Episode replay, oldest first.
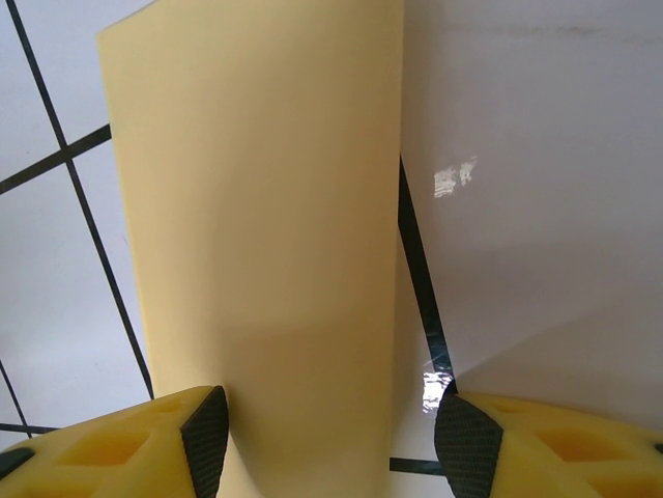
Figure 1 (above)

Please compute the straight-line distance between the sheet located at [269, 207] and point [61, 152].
0.076 metres
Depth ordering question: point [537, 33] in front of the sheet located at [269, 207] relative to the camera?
yes
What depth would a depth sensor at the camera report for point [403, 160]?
0.079 metres
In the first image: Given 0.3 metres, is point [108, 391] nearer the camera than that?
yes
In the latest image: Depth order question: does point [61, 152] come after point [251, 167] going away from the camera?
yes
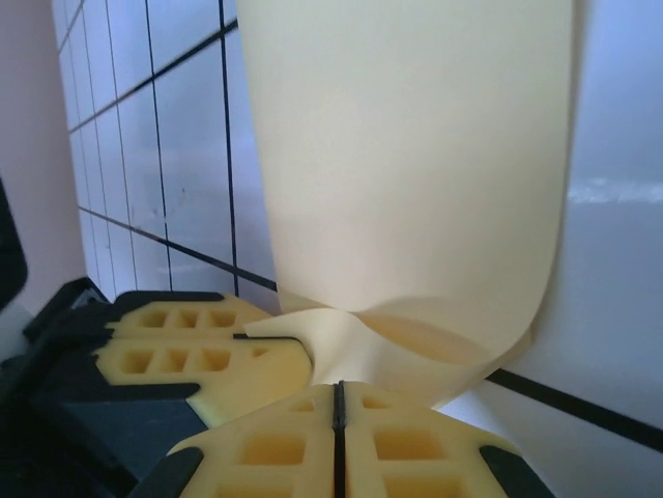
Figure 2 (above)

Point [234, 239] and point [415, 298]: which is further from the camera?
point [234, 239]
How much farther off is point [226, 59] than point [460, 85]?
0.081 metres
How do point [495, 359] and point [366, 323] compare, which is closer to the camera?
point [495, 359]
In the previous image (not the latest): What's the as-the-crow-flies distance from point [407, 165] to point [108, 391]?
0.136 metres
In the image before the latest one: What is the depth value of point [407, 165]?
0.079 metres
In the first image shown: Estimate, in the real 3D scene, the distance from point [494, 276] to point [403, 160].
0.028 metres
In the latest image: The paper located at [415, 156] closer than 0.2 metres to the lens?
yes
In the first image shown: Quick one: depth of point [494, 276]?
0.077 metres
